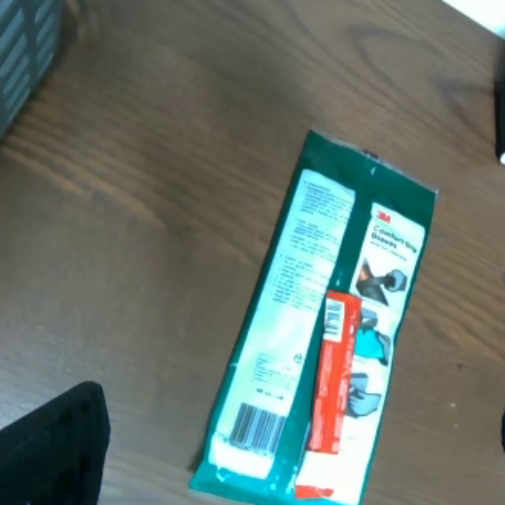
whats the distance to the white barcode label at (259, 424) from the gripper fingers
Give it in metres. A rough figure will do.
0.29 m
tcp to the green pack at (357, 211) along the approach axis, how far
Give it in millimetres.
329 mm
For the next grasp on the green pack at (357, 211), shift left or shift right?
right
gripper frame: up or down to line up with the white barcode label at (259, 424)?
down
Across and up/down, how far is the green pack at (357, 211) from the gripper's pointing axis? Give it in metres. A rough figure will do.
right by 0.05 m, down by 0.10 m
